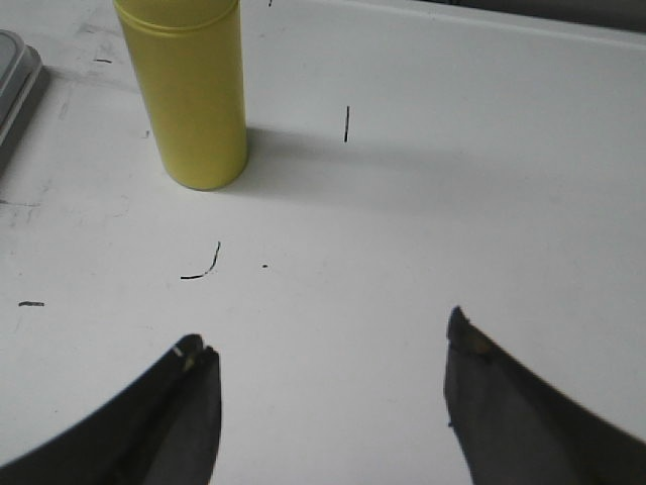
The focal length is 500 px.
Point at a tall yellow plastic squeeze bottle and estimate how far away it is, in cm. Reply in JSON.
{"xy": [184, 90], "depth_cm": 27.8}
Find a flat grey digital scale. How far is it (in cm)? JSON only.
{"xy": [15, 86], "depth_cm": 36.0}
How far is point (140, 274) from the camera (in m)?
0.33
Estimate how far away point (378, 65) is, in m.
0.45
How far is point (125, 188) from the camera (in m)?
0.36
